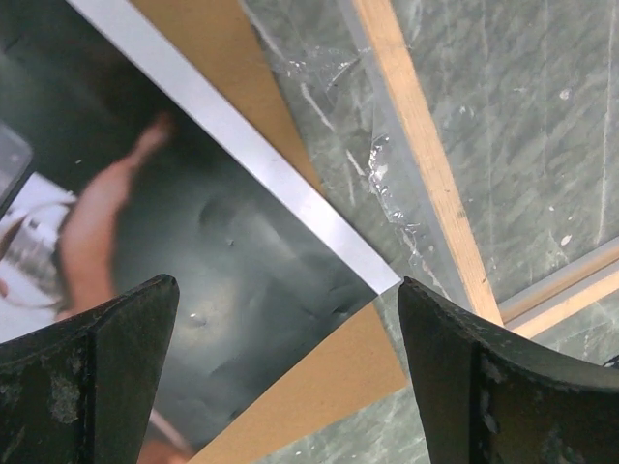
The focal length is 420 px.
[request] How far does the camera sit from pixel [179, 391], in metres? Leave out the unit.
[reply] 0.249
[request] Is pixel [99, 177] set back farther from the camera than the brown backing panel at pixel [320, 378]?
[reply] No.
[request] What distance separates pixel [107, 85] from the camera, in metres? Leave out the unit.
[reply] 0.179
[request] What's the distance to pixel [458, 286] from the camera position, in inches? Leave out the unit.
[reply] 10.6
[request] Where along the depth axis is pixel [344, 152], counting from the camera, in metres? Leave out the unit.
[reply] 0.217
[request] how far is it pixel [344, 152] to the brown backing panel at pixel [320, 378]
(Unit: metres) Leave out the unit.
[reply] 0.146
